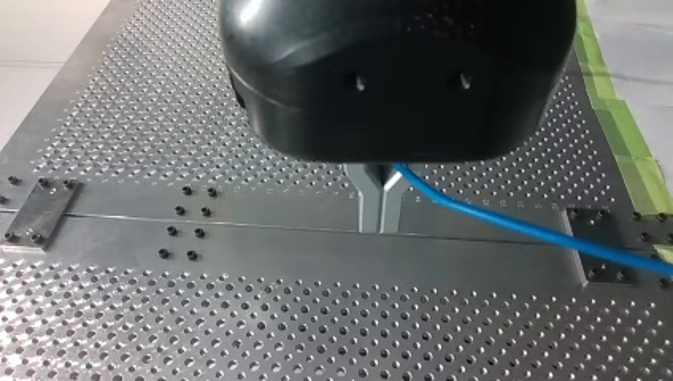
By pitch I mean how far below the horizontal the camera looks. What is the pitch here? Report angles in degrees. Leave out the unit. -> 49
